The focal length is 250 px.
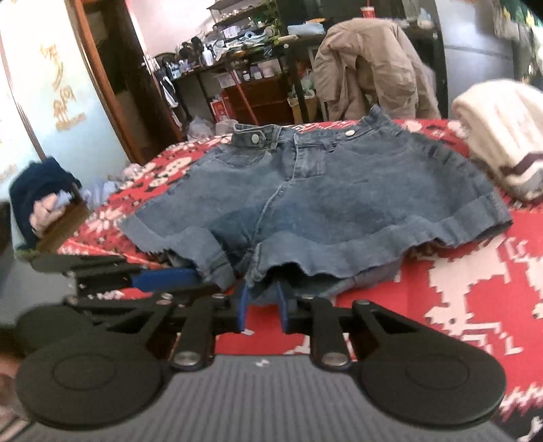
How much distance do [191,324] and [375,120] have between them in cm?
46.4

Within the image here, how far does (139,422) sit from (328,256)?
192 mm

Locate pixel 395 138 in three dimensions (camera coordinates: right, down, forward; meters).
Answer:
(0.217, -0.139, 0.354)

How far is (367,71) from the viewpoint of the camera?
87.9 centimetres

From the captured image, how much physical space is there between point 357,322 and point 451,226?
0.633ft

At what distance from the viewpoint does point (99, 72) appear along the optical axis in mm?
1389

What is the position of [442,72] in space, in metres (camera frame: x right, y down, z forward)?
(1.042, -0.876, 0.977)

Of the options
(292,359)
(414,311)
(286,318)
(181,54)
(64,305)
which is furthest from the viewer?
(181,54)

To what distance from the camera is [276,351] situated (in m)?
0.177

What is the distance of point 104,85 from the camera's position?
1450 millimetres

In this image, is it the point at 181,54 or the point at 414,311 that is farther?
the point at 181,54

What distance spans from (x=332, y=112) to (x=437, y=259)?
1.151 m

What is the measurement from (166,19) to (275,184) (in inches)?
106.61

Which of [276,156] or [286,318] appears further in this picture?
[276,156]

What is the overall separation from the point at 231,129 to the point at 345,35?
1.325m

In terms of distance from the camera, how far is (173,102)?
78.01 inches

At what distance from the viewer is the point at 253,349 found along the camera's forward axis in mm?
182

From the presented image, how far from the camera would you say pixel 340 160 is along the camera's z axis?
34.1 cm

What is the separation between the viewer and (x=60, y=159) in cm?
129.6

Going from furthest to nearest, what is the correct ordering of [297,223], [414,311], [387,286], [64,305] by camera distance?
1. [297,223]
2. [387,286]
3. [414,311]
4. [64,305]

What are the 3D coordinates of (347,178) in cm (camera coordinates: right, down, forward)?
(10.8, -5.8, 30.4)

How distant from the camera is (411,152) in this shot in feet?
1.023

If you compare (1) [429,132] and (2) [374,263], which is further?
(1) [429,132]
